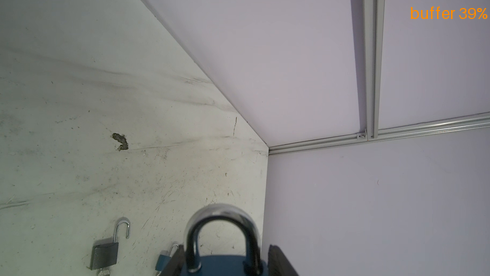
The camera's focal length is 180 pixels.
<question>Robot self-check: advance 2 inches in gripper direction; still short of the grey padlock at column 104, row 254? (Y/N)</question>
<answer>Y</answer>
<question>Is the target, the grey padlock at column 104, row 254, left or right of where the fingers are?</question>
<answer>left</answer>
